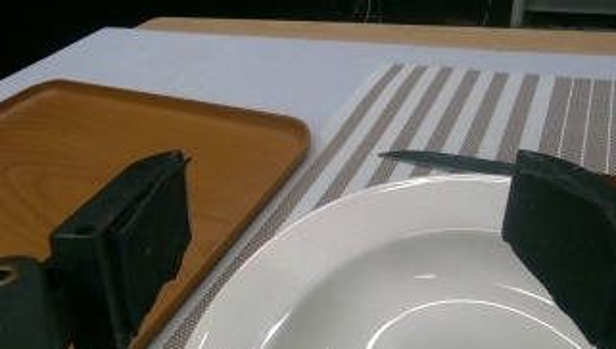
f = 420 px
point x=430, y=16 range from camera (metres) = 1.584
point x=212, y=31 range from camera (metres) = 0.569
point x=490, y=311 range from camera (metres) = 0.177
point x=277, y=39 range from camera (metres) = 0.487
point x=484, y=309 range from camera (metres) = 0.178
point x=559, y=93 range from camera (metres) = 0.300
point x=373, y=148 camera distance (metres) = 0.290
